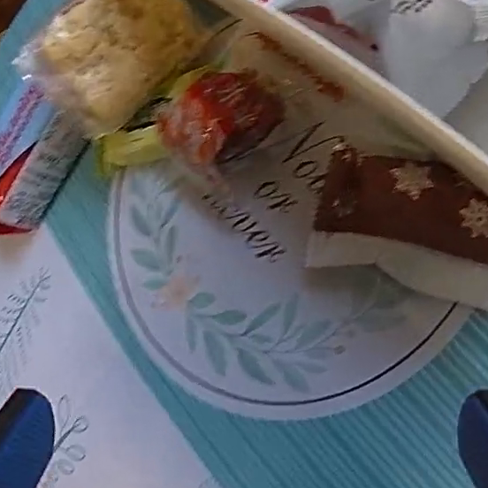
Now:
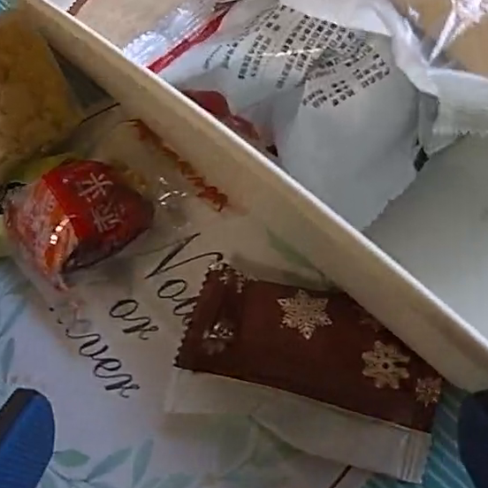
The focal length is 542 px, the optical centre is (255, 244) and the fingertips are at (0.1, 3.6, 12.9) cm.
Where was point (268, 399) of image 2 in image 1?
[388, 249]
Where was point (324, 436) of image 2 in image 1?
[434, 278]
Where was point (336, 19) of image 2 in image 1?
out of view
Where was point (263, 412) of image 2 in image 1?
[385, 260]
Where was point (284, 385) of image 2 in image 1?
[400, 239]
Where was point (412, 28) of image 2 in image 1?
out of view
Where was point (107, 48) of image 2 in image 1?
out of view
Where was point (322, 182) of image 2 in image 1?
[412, 75]
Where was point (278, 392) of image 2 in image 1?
[396, 244]
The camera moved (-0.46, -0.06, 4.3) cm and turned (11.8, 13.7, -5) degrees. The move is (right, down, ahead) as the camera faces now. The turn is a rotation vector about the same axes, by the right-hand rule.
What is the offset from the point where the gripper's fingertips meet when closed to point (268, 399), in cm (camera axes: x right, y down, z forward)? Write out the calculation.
Match in image 1: (388, 249)
Lens distortion: too large to triangulate
Estimated depth ≈ 15.4 cm
Right of the camera = (x - centre x) * depth / focal length = (268 - 255) * 15.4 / 542 = 0.4 cm
Down from the camera = (y - centre y) * depth / focal length = (399 - 244) * 15.4 / 542 = 4.4 cm
From the fingertips = (right, down, depth) - fingertips = (0.4, 4.4, 15.4) - (0.1, 3.6, 12.9) = (0.3, 0.8, 2.5) cm
Between the fingers? no
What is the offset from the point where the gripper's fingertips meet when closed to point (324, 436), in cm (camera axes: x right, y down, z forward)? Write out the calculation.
Match in image 1: (434, 278)
Lens distortion: too large to triangulate
Estimated depth ≈ 15.3 cm
Right of the camera ≈ 2.0 cm
Down from the camera ≈ 5.7 cm
From the fingertips = (right, down, depth) - fingertips = (2.0, 5.7, 15.3) - (0.1, 3.6, 12.9) = (1.9, 2.1, 2.4) cm
Between the fingers? no
